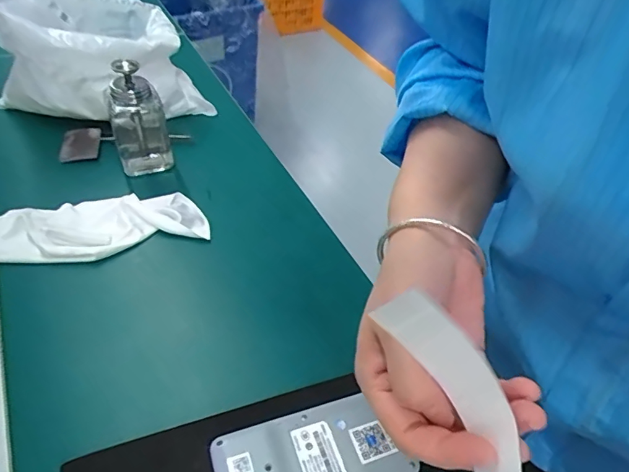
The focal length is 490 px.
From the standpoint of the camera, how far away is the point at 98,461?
0.312 metres

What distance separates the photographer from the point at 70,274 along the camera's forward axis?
44.4 cm

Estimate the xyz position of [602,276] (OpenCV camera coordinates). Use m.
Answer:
(0.124, 0.017, 0.209)

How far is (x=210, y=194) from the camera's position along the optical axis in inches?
20.60

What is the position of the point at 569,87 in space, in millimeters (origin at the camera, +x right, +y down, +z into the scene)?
(104, -61, 198)

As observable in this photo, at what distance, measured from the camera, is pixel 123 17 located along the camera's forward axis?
60.1 centimetres

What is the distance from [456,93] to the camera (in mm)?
326

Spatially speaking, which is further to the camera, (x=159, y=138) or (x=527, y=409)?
(x=159, y=138)

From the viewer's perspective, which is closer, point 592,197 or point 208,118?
point 592,197

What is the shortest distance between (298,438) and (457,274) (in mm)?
146

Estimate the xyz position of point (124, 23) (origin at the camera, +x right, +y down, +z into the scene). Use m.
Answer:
(-0.232, -0.260, 0.609)

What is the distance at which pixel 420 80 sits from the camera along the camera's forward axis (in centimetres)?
35.7

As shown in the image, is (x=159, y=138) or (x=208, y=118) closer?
(x=159, y=138)

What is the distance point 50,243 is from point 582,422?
16.74 inches

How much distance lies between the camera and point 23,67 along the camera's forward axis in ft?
1.672

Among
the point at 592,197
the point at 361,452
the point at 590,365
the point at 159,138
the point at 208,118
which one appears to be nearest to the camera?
the point at 592,197

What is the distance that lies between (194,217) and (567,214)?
35.9 cm

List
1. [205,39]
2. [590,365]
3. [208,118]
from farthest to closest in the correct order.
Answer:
[205,39] → [208,118] → [590,365]

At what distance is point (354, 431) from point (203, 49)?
1.153 metres

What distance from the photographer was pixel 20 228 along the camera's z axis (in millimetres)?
447

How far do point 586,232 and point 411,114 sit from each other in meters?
0.164

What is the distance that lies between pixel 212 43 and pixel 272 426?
115.6 centimetres

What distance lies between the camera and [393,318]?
221 millimetres
